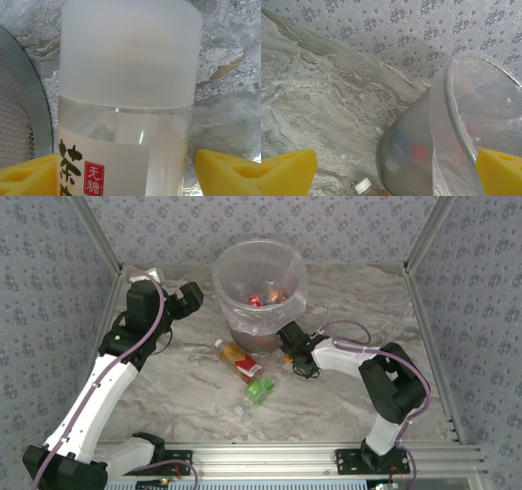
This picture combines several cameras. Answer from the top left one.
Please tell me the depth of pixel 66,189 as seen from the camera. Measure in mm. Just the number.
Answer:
70
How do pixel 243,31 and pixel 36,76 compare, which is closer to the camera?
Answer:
pixel 243,31
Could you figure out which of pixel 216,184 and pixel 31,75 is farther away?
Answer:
pixel 31,75
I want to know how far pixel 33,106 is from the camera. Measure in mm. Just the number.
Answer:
116
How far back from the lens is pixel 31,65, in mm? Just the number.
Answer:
126
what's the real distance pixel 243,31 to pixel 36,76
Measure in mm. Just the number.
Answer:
141
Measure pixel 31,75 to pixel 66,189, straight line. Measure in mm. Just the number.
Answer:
91
